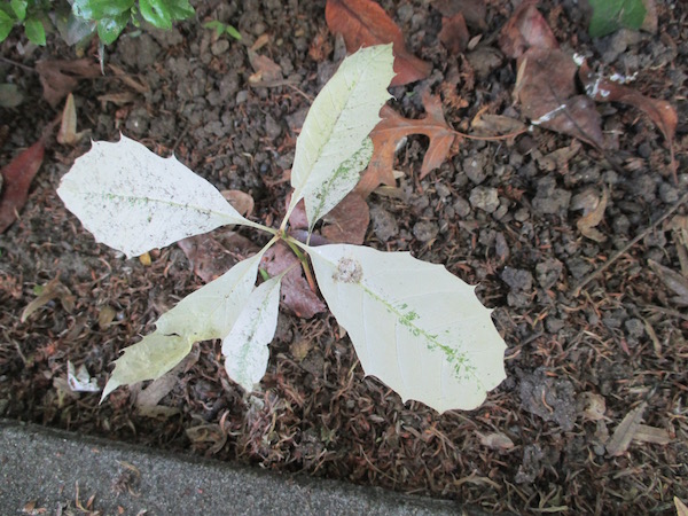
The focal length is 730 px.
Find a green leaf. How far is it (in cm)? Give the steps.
Position in the image: (142, 197)
Endpoints: (62, 179), (262, 227)
Span in the image = √((262 - 62)² + (227 - 179)²) = 206 px
True span ≈ 9.8 cm
Depth = focal length · true span / span in the image = 730 · 9.8 / 206 = 34.7 cm
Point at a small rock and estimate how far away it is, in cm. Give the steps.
Position in the image: (550, 197)
Endpoints: (538, 181), (562, 212)
Span in the image = √((562 - 538)² + (212 - 181)²) = 39 px
True span ≈ 2.1 cm
Depth = focal length · true span / span in the image = 730 · 2.1 / 39 = 39.3 cm
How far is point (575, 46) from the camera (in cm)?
41.1
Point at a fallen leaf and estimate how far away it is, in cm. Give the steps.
Position in the image: (397, 134)
Endpoints: (356, 188), (443, 114)
Span in the image = √((443 - 356)² + (188 - 114)²) = 114 px
True span ≈ 6.3 cm
Depth = focal length · true span / span in the image = 730 · 6.3 / 114 = 40.3 cm
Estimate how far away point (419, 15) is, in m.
0.421
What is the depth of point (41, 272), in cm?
42.3
